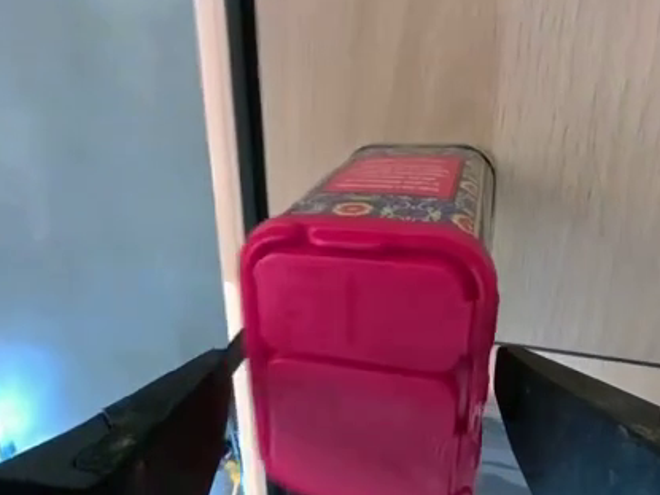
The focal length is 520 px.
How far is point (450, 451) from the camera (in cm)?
9.1
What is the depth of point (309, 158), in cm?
16.1
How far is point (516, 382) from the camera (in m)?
0.095
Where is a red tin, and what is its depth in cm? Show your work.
Location: (364, 307)
Endpoints: (245, 332), (495, 332)
Span in the image = 495 - 245 = 250 px
Real span: about 4.4 cm
Depth = focal length * real span / span in the image = 520 * 4.4 / 250 = 9.2 cm
